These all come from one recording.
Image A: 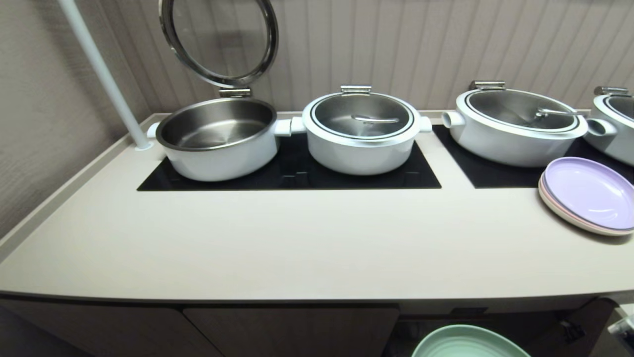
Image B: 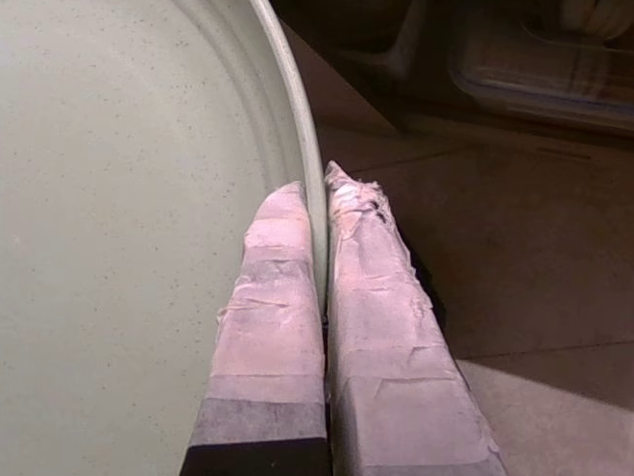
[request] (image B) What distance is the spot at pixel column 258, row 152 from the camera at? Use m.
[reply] 0.156
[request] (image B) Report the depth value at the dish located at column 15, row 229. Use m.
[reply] 0.178
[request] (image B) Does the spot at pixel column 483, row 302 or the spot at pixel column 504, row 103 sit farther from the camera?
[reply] spot at pixel column 483, row 302
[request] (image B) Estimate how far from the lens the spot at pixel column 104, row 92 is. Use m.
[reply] 0.169
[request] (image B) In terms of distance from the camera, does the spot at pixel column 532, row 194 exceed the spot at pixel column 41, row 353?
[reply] Yes.
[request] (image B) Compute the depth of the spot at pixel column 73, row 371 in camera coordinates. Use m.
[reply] 0.175
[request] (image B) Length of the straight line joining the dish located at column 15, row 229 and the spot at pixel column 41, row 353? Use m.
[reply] 0.038
